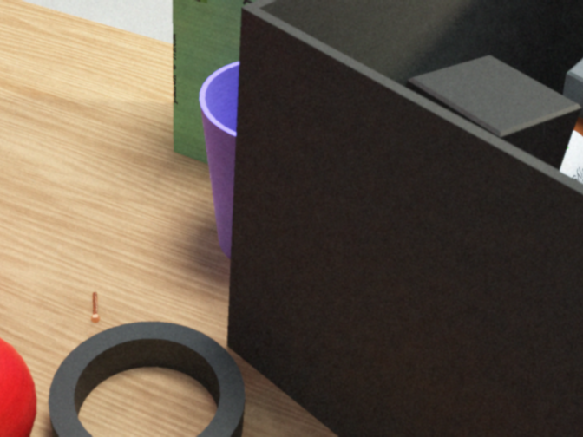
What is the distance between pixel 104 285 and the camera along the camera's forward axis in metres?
0.601

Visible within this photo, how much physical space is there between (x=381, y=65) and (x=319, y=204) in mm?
115

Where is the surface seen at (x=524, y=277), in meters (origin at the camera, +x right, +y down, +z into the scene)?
(0.090, 0.023, 0.381)

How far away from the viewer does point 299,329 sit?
20.01 inches

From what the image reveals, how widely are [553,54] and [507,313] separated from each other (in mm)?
336

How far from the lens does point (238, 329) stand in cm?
55.3

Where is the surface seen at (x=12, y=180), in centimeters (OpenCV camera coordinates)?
(-19.2, -2.6, 67.1)

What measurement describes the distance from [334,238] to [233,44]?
0.717 feet

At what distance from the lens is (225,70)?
1.946 feet

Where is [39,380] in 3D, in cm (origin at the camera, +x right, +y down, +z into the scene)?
(-14.0, 9.0, 54.1)

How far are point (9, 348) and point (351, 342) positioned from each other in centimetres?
16.8

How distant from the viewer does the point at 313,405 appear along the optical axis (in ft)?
1.744

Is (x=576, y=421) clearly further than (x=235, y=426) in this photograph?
No

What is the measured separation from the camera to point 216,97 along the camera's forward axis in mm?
593

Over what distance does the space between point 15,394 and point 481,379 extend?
0.216 m

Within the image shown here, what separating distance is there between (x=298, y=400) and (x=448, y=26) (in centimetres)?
22.8

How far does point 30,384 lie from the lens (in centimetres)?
47.8

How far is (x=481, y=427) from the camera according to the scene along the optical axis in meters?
0.439

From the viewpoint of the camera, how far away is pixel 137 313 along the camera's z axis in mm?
585
